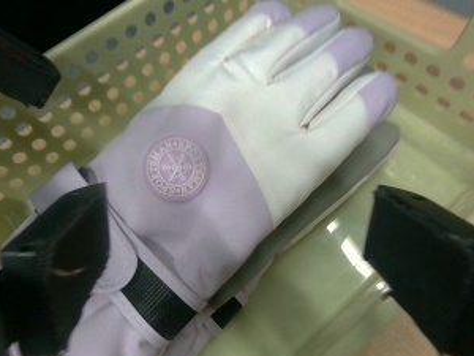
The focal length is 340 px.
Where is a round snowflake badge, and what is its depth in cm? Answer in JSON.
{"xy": [177, 162], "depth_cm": 15.5}
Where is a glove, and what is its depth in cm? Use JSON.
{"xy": [261, 116], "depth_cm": 16.1}
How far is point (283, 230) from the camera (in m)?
0.188
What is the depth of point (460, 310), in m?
0.067
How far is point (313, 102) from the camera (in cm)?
16.5
